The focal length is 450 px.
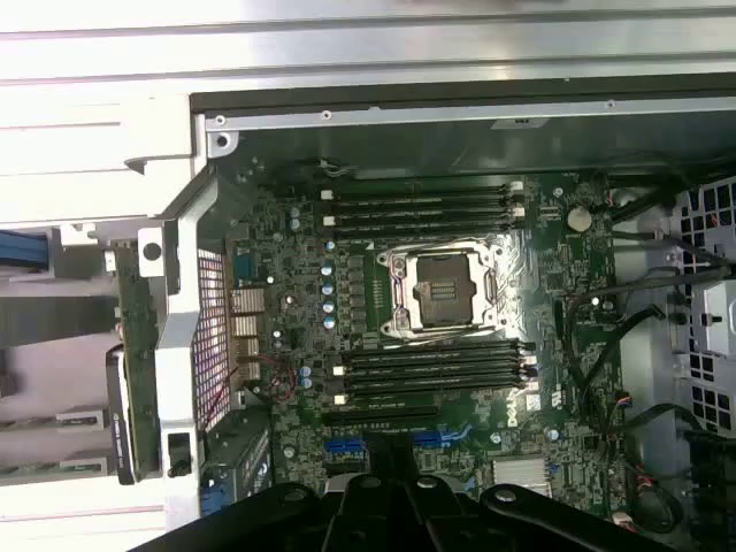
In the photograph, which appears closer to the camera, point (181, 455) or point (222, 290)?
point (181, 455)

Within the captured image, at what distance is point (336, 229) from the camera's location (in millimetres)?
359

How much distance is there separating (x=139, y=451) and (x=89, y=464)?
0.08 meters

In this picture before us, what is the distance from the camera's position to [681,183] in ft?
1.20

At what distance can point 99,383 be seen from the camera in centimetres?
36.4

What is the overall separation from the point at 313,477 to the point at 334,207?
21.4cm

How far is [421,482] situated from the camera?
0.365ft

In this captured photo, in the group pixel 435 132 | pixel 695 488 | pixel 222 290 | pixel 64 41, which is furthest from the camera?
pixel 64 41

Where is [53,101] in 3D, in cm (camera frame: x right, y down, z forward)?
(-26.6, -15.2, 38.0)

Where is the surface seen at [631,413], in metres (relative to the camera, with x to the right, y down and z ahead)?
(0.218, 0.109, 0.369)

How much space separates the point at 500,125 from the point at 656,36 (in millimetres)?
246

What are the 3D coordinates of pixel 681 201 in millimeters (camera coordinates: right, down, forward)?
(262, -66, 373)

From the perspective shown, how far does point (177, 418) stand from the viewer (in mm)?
208

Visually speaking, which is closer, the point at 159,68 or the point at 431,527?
the point at 431,527

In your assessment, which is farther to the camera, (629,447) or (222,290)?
(629,447)

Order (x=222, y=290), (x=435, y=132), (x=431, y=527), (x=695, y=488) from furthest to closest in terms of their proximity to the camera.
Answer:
(x=695, y=488) → (x=222, y=290) → (x=435, y=132) → (x=431, y=527)

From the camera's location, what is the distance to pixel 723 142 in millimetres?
285

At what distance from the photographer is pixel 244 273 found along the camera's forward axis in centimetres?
35.1

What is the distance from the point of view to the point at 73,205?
14.83 inches

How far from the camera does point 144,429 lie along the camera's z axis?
1.013ft

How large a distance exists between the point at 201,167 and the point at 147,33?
10.02 inches

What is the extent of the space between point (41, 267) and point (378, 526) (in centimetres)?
34.6

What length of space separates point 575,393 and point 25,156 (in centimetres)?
49.7
